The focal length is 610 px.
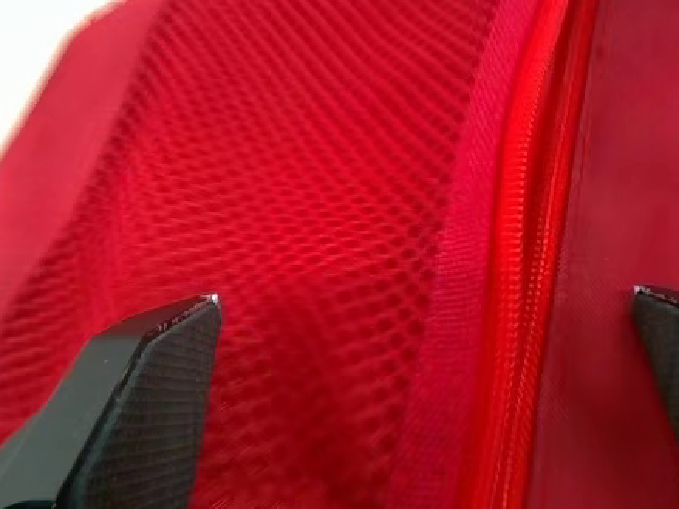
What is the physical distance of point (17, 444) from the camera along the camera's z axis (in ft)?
0.203

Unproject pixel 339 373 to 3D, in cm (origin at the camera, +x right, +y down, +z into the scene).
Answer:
(0.0, 1.9, 9.9)

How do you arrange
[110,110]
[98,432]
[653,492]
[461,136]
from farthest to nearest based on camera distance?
[110,110]
[461,136]
[653,492]
[98,432]

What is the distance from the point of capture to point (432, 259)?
10.3cm

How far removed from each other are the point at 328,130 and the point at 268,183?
0.017 meters

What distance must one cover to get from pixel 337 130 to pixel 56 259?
67mm

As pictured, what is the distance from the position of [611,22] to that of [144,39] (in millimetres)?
114

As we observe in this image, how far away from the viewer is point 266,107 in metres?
0.141

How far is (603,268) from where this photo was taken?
0.334ft

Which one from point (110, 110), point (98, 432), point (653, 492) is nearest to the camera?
point (98, 432)

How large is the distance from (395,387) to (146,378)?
39mm

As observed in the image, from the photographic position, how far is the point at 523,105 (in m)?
0.111

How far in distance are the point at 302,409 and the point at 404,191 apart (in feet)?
0.142

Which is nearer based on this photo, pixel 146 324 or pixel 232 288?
pixel 146 324

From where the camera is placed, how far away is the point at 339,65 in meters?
0.139

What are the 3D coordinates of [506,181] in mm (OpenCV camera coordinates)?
(30, -13, 106)

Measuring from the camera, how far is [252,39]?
153mm

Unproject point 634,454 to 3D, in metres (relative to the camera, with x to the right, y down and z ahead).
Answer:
(0.044, 0.030, 0.088)

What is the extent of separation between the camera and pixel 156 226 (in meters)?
0.131

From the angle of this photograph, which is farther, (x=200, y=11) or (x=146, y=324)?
(x=200, y=11)

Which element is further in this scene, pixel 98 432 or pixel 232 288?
pixel 232 288

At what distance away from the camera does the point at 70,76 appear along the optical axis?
0.175m

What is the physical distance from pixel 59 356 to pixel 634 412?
10.6cm
